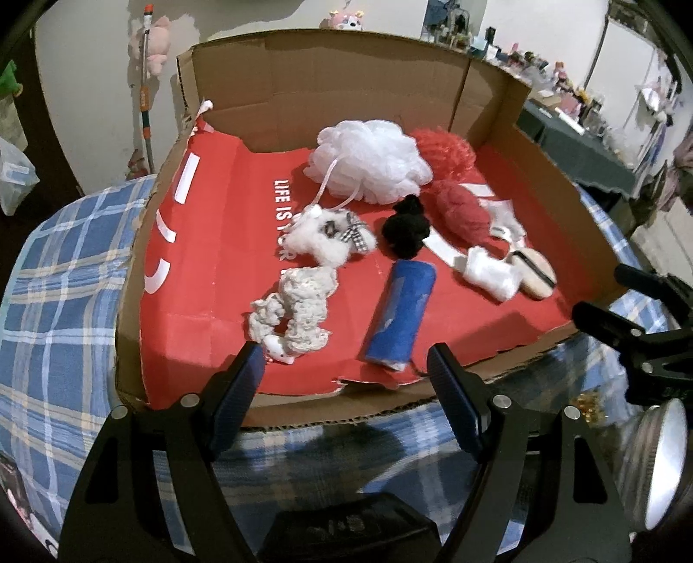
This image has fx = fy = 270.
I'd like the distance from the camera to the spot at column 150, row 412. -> The spot at column 150, row 412 sits about 6.4 cm away.
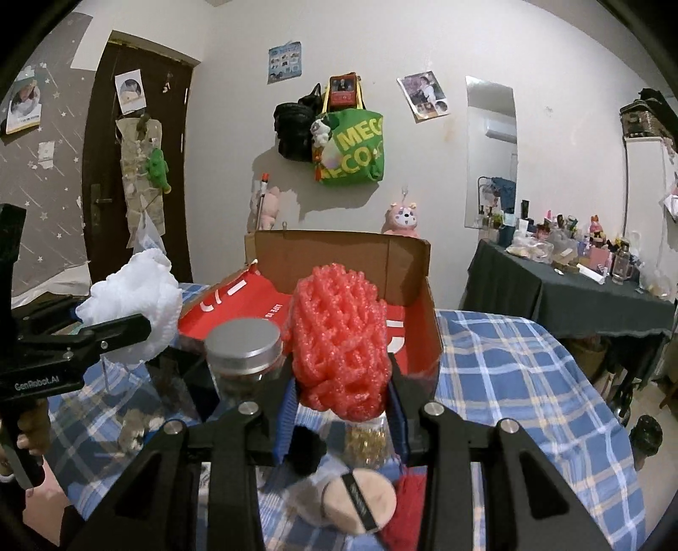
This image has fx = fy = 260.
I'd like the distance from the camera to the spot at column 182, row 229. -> The spot at column 182, row 229 sits about 150.7 cm away.
